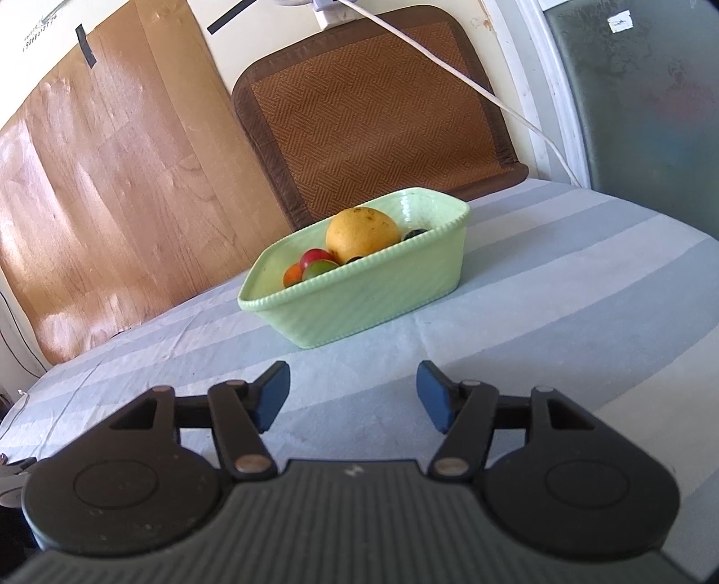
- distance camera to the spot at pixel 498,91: 44.6 centimetres.
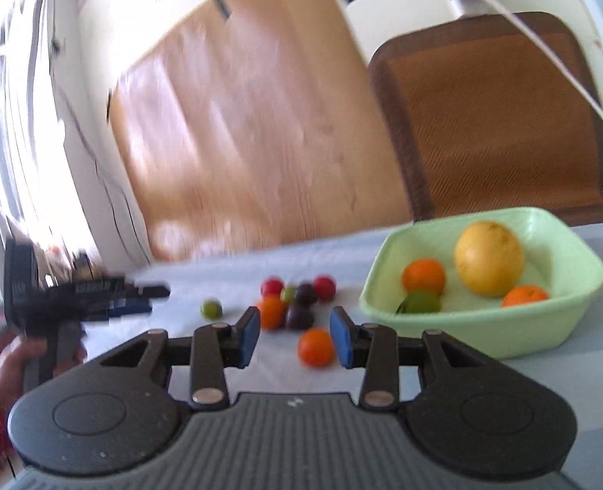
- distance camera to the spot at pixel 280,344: 26.0 centimetres.
